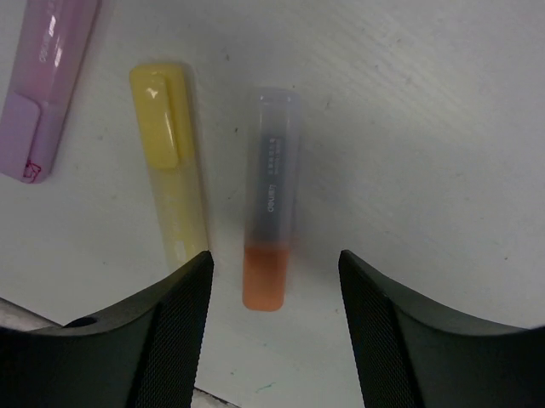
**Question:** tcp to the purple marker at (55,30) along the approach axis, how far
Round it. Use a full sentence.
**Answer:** Moving straight along its axis, the tool tip reaches the level of the purple marker at (55,30) after 7 cm.

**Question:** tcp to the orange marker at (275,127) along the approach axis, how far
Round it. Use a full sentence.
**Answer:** Moving straight along its axis, the tool tip reaches the level of the orange marker at (275,127) after 5 cm.

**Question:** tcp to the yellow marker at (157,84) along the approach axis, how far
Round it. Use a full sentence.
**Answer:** Moving straight along its axis, the tool tip reaches the level of the yellow marker at (157,84) after 5 cm.

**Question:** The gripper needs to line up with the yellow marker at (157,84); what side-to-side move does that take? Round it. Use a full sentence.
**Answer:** The arm's lateral step to align the jaws with the yellow marker at (157,84) is 5 cm to the left.

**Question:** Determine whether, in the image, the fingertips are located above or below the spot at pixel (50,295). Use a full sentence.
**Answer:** In the image, the fingertips are above the spot at pixel (50,295).

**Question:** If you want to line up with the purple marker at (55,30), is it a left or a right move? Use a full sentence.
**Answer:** The lateral correction needed for the purple marker at (55,30) is to the left.

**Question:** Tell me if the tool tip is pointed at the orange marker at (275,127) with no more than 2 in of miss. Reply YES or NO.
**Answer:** YES

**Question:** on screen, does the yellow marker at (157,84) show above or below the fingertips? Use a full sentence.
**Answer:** The yellow marker at (157,84) appears above the fingertips in the picture.

